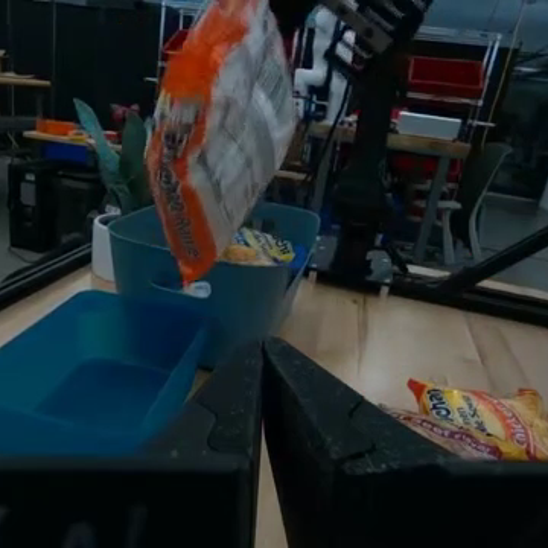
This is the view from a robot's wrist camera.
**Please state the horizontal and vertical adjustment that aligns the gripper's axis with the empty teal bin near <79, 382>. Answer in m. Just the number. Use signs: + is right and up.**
-0.138, -0.182

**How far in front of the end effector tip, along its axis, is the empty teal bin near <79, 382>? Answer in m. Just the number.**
0.282

